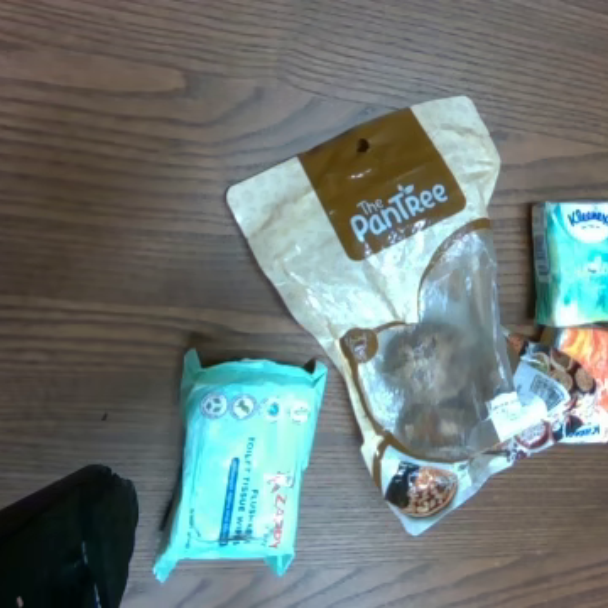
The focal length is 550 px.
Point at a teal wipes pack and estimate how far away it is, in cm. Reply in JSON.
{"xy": [252, 399], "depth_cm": 29.3}
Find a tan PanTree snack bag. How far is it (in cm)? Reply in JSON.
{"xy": [360, 217], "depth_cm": 28.5}
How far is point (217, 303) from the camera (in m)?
0.30
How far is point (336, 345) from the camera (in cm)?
31.6
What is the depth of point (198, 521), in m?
0.29
